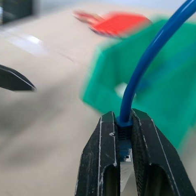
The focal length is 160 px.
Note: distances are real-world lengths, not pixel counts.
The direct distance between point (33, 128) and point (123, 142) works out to 14.8cm.
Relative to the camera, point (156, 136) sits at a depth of 6.6cm.
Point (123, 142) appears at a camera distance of 8.9cm.
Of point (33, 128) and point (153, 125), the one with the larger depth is point (33, 128).
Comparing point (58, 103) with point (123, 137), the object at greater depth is point (58, 103).
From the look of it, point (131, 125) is 8.3cm from the camera.
